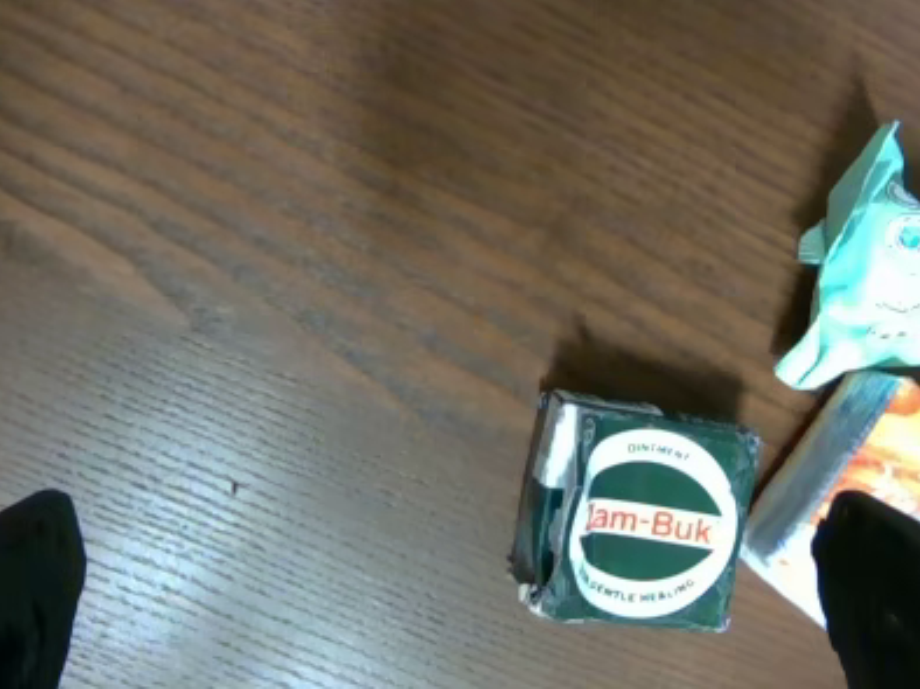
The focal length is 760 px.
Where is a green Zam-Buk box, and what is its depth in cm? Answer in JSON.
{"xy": [636, 493], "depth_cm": 21.7}
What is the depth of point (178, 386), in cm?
23.3
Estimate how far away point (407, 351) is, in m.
0.238
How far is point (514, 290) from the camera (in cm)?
24.0
